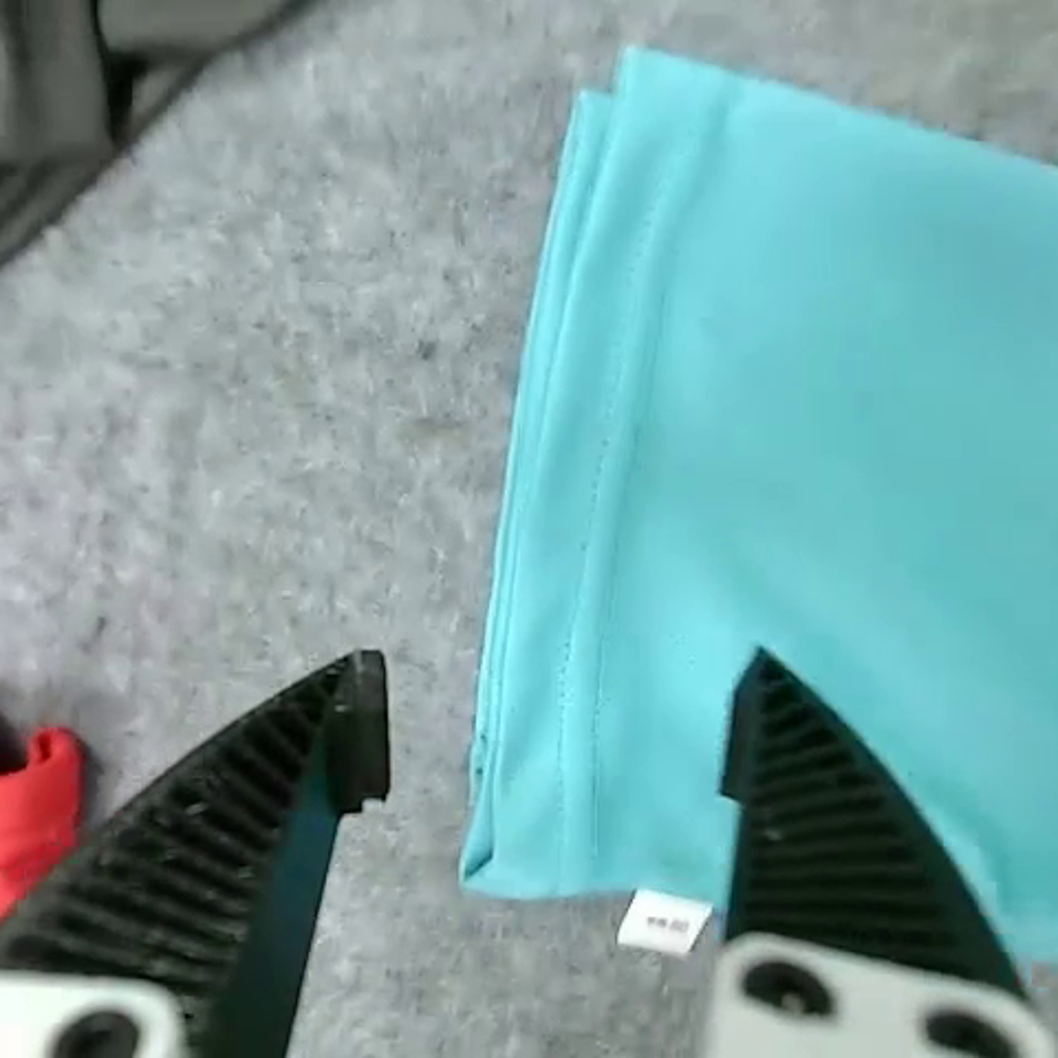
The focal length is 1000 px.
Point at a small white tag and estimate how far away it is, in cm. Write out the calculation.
Pixel: (662, 924)
Opposite edges: (626, 915), (699, 932)
Size in pixels = √((699 − 626)² + (932 − 915)²) = 75 px
Real size ≈ 1.5 cm
Depth = focal length × real size ÷ size in pixels = 1000 × 1.5 ÷ 75 = 20.0 cm
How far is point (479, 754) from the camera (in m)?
0.195
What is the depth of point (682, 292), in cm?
18.0
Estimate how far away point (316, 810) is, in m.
0.106
